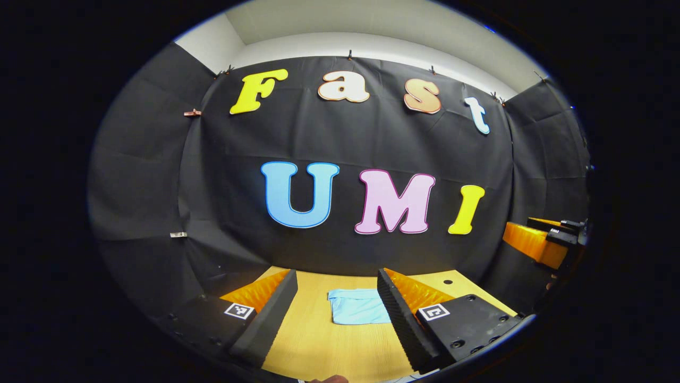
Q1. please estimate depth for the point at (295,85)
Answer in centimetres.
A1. 65.3 centimetres, roughly.

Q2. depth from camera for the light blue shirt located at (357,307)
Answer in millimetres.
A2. It's roughly 551 millimetres from the lens.

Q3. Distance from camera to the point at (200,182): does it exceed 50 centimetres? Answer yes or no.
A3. Yes

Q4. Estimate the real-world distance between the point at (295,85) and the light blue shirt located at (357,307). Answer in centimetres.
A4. Approximately 115.9 centimetres.

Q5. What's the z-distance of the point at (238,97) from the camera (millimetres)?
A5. I'd estimate 650 millimetres.

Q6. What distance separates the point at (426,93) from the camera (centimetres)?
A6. Maybe 66.2 centimetres.

